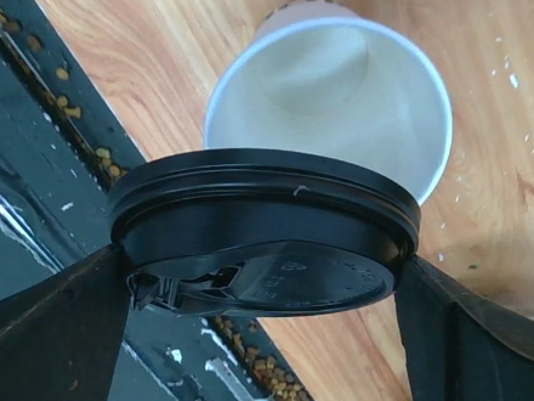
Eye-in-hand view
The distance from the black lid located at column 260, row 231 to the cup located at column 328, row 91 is 19 cm.
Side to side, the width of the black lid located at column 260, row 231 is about 8 cm.
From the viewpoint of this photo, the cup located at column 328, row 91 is 29 cm away.
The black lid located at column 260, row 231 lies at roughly 12 cm from the camera.
